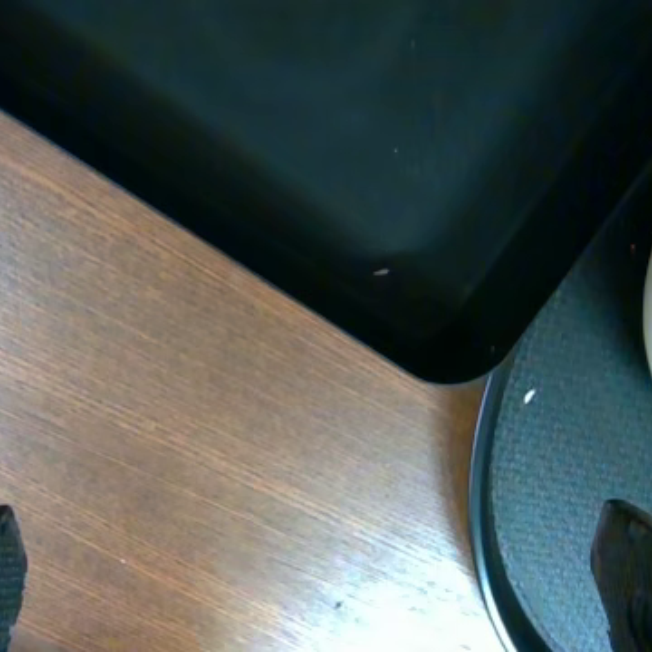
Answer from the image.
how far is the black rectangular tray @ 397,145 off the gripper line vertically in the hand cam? up 3.5 centimetres
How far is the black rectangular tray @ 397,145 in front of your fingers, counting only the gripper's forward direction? 16.7 centimetres
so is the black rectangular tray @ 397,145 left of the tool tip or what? no
